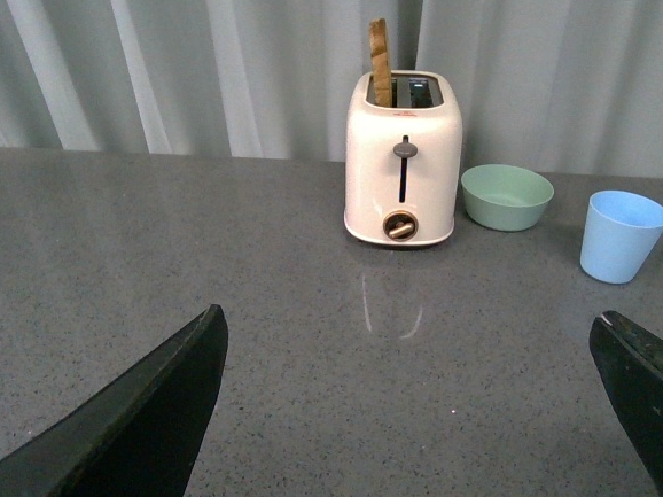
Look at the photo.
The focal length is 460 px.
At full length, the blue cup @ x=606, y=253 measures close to 10.5 cm.
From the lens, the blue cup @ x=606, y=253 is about 48.8 cm away.
